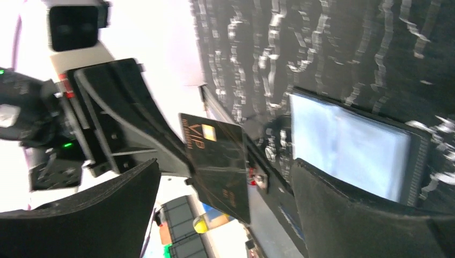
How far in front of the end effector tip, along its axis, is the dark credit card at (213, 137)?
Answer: 1.6 cm.
